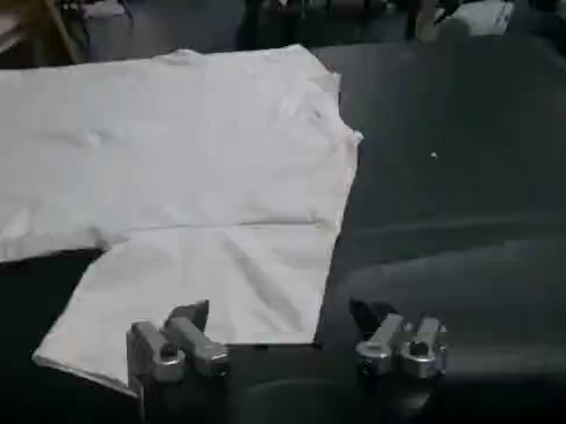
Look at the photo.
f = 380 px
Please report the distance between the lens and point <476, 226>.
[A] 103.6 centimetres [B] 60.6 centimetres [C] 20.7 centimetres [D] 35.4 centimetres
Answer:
[D]
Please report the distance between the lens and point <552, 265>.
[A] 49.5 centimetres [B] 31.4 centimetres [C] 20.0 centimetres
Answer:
[B]
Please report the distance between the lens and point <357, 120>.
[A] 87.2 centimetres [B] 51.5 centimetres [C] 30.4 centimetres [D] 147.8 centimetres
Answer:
[B]
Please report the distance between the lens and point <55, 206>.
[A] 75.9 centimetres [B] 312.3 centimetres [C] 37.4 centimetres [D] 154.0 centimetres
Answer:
[C]
